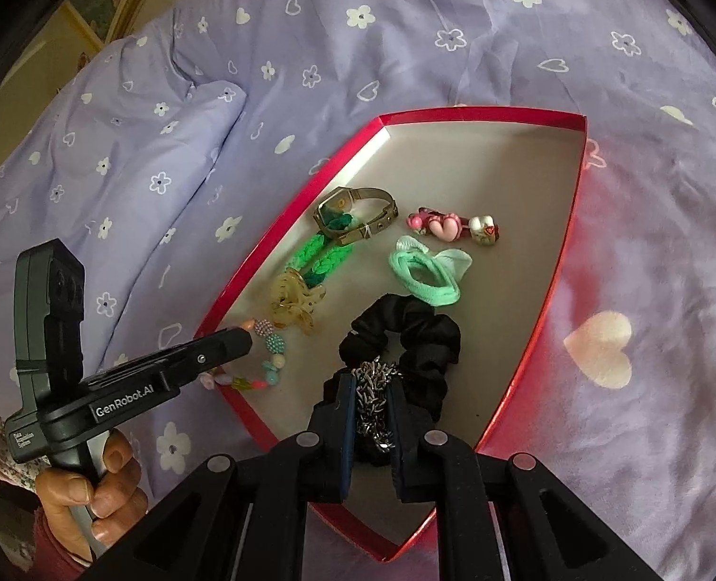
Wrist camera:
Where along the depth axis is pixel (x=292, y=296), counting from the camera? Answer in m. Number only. 0.175
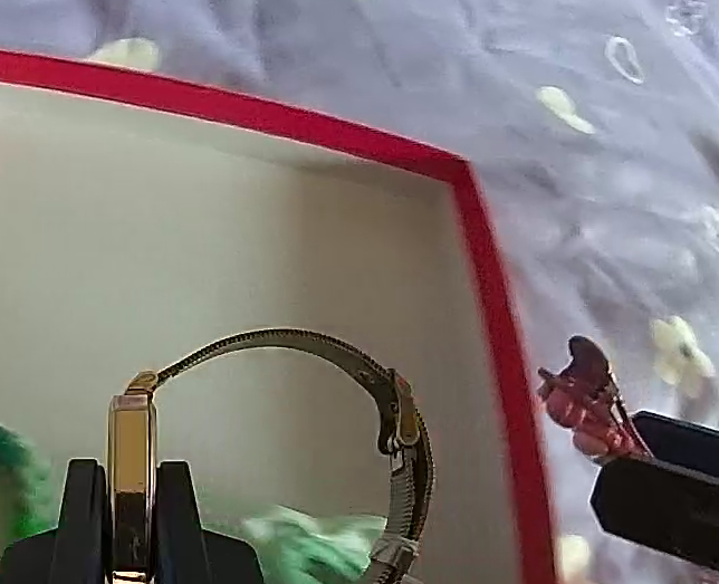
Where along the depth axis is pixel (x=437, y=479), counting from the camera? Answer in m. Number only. 0.219
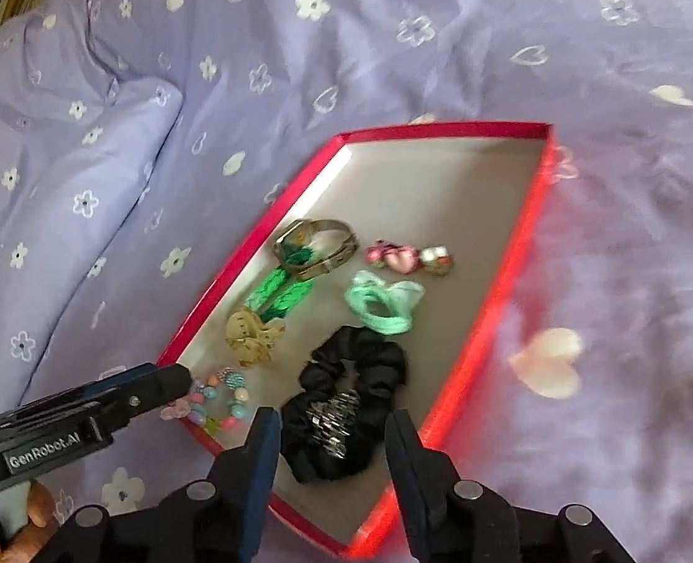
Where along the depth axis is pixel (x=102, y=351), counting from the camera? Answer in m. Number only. 0.354
